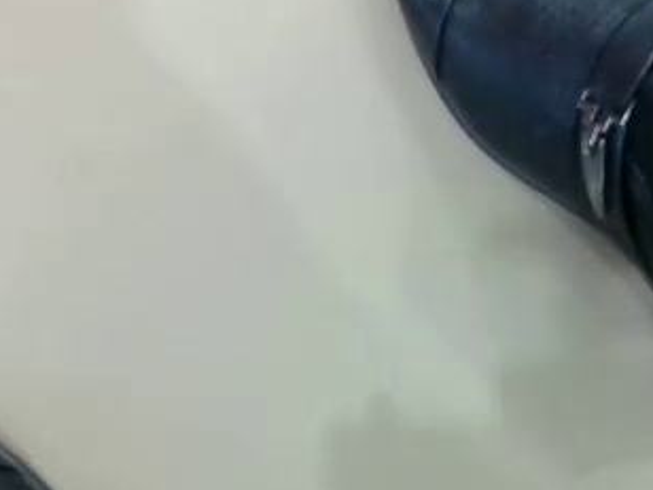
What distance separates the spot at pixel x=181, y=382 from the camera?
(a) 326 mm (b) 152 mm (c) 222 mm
(a)
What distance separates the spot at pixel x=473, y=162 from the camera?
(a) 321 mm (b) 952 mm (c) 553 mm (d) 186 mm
(a)
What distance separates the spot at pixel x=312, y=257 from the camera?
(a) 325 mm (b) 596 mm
(a)
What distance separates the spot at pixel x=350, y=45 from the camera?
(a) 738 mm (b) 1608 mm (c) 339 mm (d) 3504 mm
(c)
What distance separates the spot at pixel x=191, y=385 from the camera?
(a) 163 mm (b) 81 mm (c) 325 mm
(c)
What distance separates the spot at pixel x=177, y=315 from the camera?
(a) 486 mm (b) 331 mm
(b)
